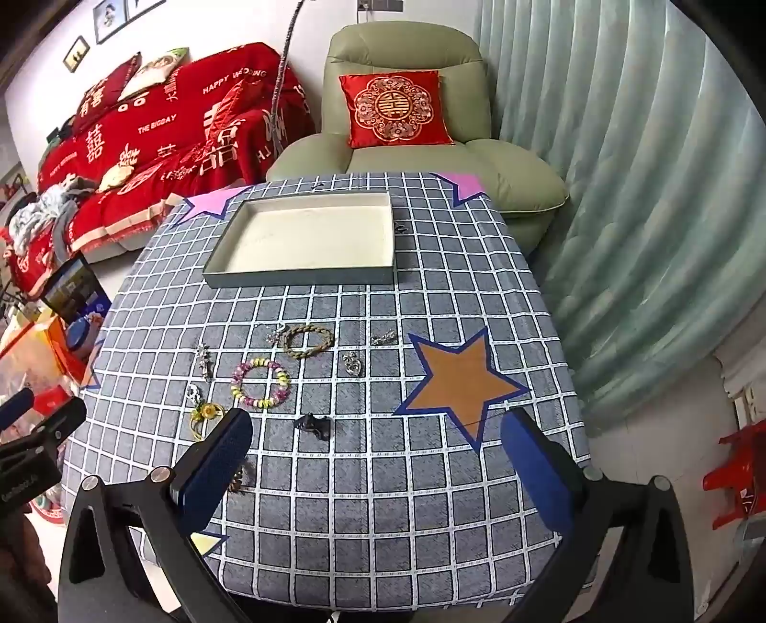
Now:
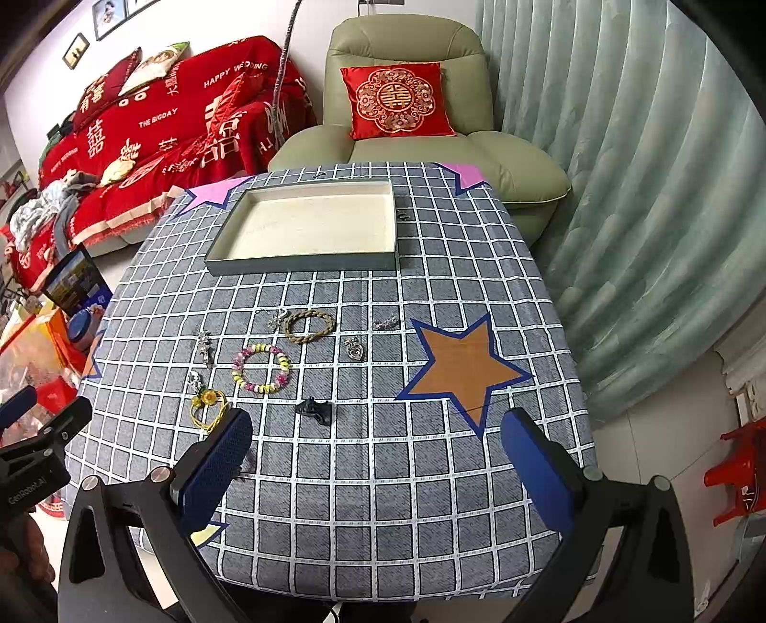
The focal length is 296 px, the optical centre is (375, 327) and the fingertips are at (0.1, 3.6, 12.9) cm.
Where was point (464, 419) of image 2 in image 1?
[461, 433]
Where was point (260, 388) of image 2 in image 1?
[259, 403]
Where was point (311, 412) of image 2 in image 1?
[309, 427]
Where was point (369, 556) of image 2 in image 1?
[368, 567]
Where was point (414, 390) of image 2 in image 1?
[412, 405]
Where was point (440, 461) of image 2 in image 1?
[437, 475]
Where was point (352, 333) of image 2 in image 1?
[350, 348]
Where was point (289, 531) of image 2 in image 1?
[289, 543]
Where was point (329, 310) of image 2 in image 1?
[327, 324]
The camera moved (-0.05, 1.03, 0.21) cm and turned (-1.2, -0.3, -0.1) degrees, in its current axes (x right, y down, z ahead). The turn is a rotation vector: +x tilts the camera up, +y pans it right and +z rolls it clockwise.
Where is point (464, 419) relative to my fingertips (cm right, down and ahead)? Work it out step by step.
Same point in image 1: (461, 433)
Lens distortion: small
Corrected for the turn = (461, 433) rotated by (1.2, 0.3, 0.1) degrees = (462, 426)
Shift in y = 426 - 419 = 7 px, too small to triangulate
Estimated depth: about 29.1 cm
Right of the camera: about 9.4 cm
Down from the camera: about 9.6 cm
From the fingertips = (right, down, depth) - fingertips = (9.4, 9.6, 29.1) - (0.1, 3.6, 12.9) = (9.3, 6.0, 16.2) cm
If I closed now, would that point be between the fingertips? no
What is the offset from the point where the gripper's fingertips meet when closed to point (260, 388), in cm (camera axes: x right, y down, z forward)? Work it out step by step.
Same point in image 1: (259, 403)
Lens distortion: small
Corrected for the turn = (259, 403) rotated by (1.2, 0.3, 0.1) degrees = (261, 396)
Shift in y = 396 - 388 = 8 px, too small to triangulate
Estimated depth: about 30.5 cm
Right of the camera: about -12.7 cm
Down from the camera: about 6.8 cm
From the fingertips = (right, down, depth) - fingertips = (-12.7, 6.8, 30.5) - (0.1, 3.6, 12.9) = (-12.8, 3.2, 17.6) cm
If I closed now, would that point be between the fingertips? no
